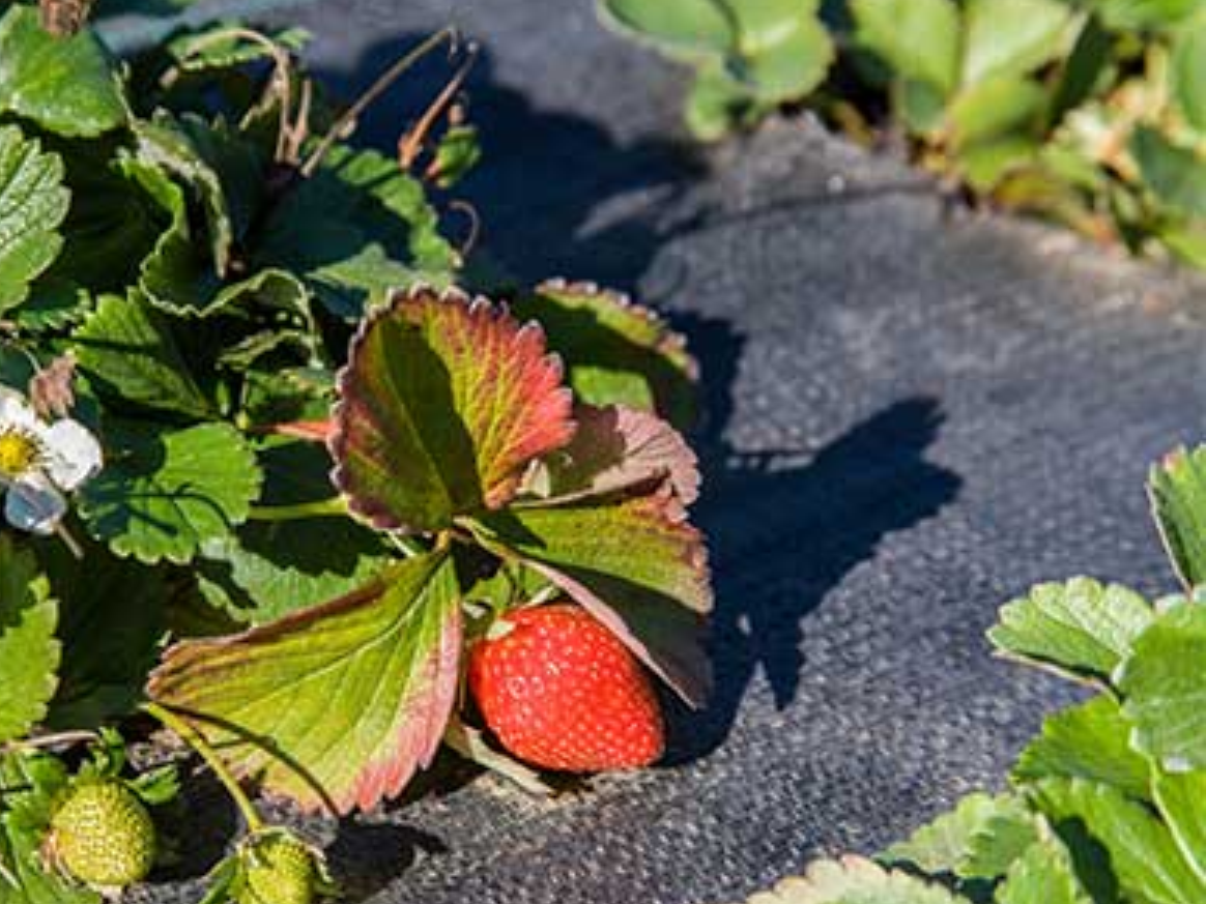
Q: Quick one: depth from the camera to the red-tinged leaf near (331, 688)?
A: That's 24.1 in.
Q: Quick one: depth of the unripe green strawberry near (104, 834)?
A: That's 23.5 in.
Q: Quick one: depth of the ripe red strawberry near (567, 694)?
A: That's 24.4 in.
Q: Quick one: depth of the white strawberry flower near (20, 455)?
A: That's 23.5 in.
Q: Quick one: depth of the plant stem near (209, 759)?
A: That's 24.0 in.
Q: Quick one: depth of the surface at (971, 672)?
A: That's 26.8 in.
